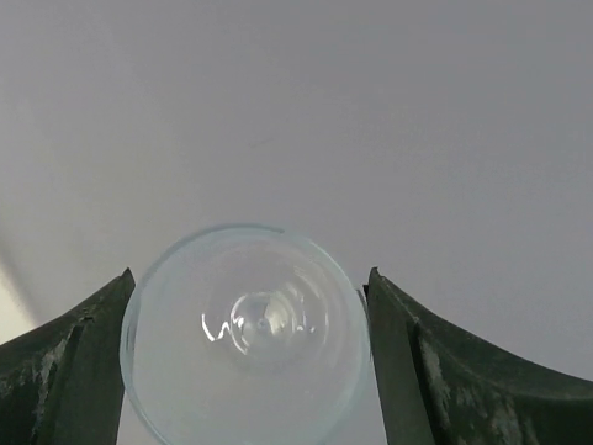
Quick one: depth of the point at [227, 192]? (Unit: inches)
roughly 18.0 inches

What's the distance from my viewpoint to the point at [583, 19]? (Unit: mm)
roughly 373 millimeters

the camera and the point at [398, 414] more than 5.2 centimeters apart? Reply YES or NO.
YES

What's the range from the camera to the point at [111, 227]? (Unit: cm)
roughly 48.5 centimeters

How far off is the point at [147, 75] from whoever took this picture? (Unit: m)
roughly 0.434 meters

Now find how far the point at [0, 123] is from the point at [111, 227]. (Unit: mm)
roughly 151 millimeters

